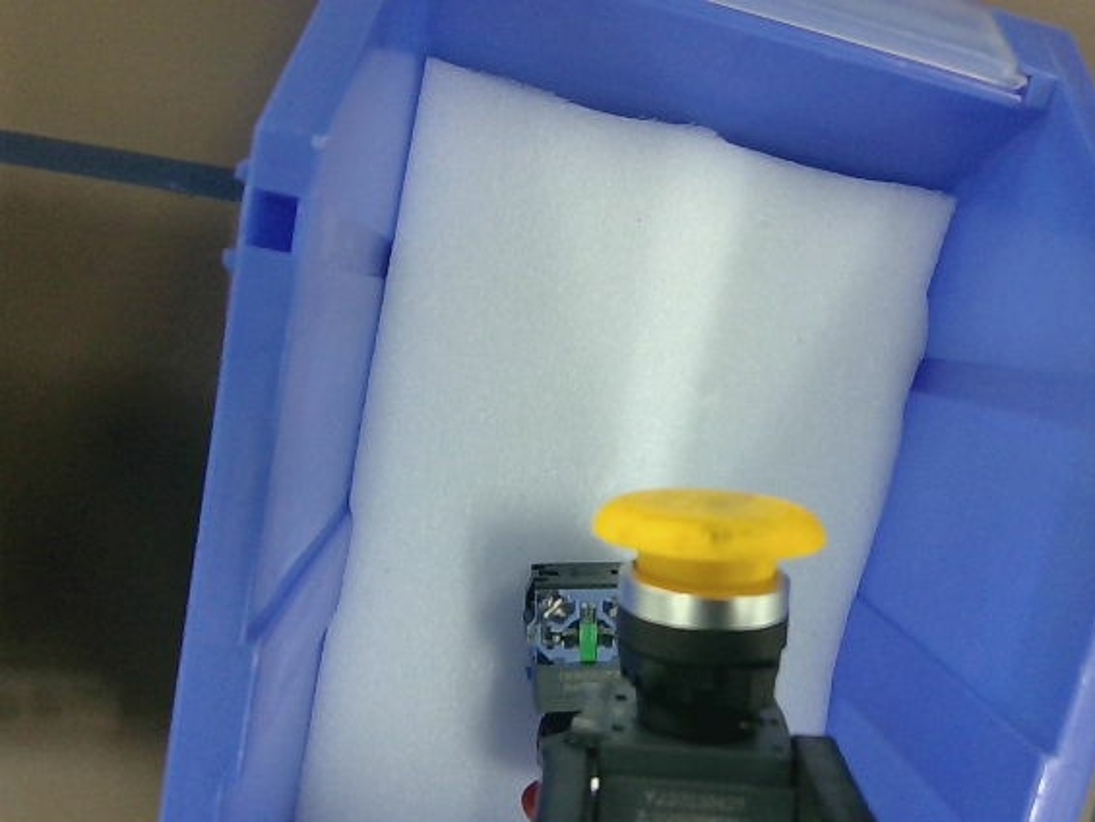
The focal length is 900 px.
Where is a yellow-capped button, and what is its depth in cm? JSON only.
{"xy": [718, 543], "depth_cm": 15.2}
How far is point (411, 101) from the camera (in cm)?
25.9
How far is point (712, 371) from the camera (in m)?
0.293
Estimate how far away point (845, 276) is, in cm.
29.4
